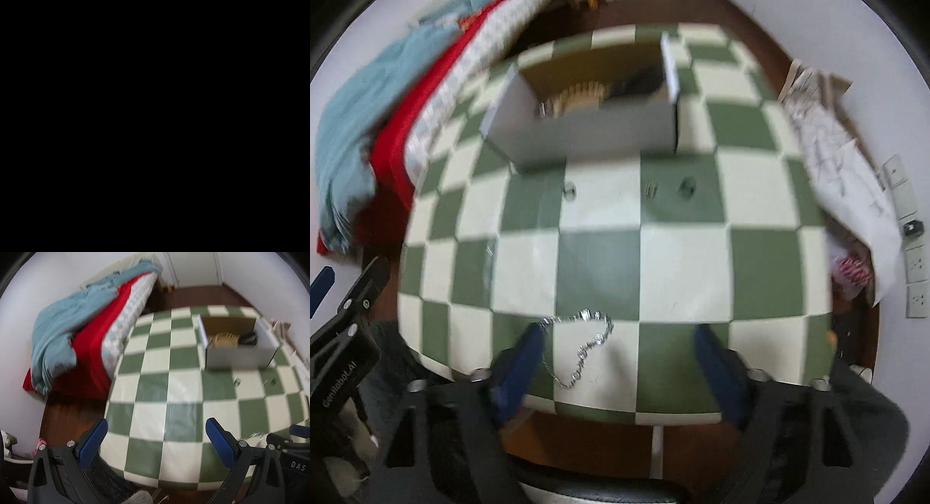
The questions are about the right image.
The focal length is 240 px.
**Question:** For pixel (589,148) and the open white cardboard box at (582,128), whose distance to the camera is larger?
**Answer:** Pixel (589,148)

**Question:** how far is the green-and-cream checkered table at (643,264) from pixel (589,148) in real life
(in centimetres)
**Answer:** About 12.4 centimetres

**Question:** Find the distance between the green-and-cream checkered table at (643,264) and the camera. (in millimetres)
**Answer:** About 201 millimetres

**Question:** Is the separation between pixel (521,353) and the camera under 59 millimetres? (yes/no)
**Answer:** No

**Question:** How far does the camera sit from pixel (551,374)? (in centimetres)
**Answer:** About 20.0 centimetres

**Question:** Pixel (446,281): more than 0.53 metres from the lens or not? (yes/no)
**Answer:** No

